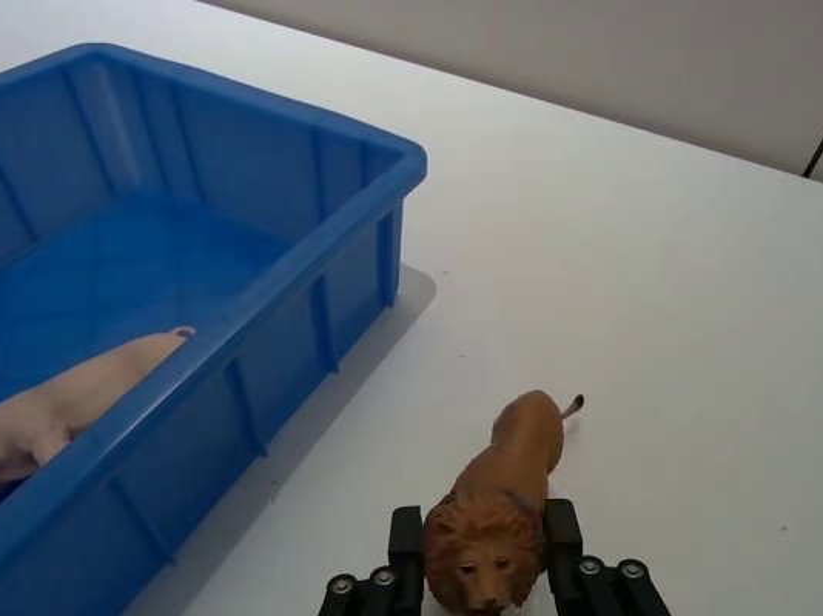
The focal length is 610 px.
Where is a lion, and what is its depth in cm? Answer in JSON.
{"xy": [490, 516], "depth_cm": 15.6}
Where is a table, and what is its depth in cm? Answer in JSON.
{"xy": [748, 339], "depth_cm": 29.5}
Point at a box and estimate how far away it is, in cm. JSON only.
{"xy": [255, 96], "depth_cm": 25.7}
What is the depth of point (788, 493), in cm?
23.7
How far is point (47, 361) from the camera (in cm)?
23.9
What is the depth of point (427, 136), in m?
0.393
